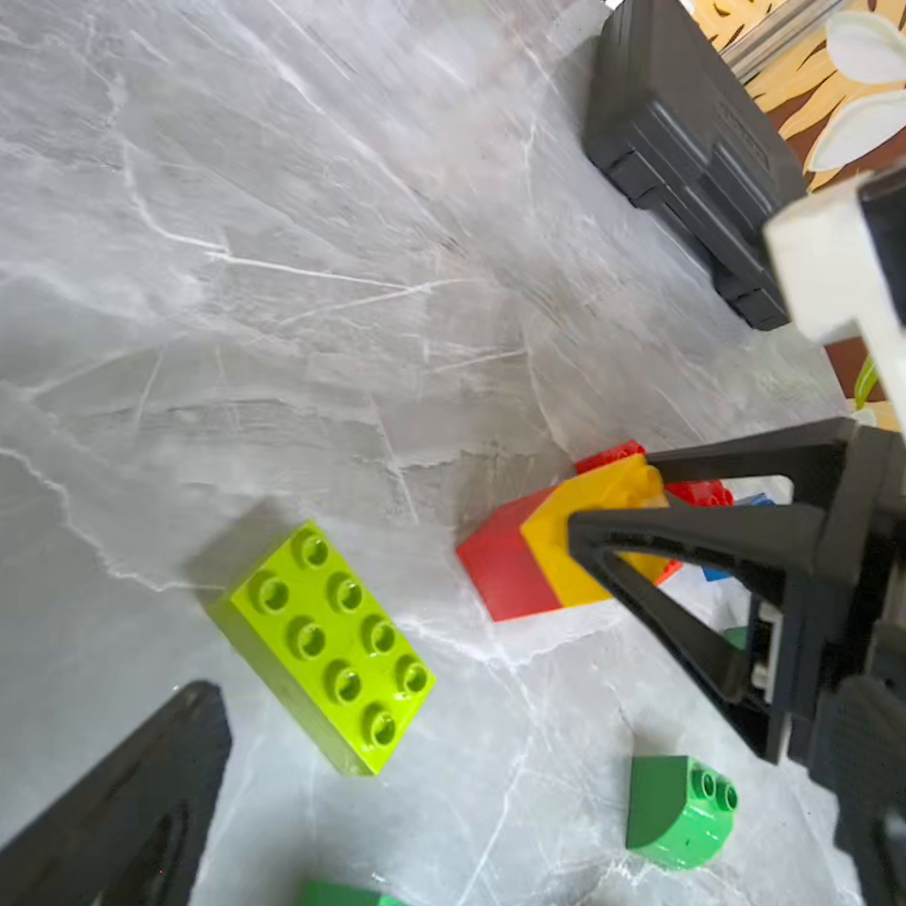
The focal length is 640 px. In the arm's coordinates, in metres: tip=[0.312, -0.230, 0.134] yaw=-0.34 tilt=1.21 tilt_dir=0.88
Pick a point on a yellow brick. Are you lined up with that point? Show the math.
Yellow brick: at (579, 564)
Where the gripper would land if it went straight down: (214, 769)
Offset right in the image ≈ 0.080 m
Offset up in the image ≈ 0.055 m
Image right, in the arm's axes = (cos(yaw), sin(yaw)) = (cos(-0.34), sin(-0.34)) = (0.943, -0.333)
Image up, in the arm's axes = (-sin(yaw), cos(yaw)) = (0.333, 0.943)
Move = offset right × image right + offset up × image up = 0.080 × (0.943, -0.333) + 0.055 × (0.333, 0.943) = (0.094, 0.025) m
Target = tip + move = (0.312, -0.230) + (0.094, 0.025) = (0.406, -0.205) m
Length of the move = √(0.094² + 0.025²) = 0.097 m
Lined up (within 0.02 m)? 0.097 ≥ 0.02, so no
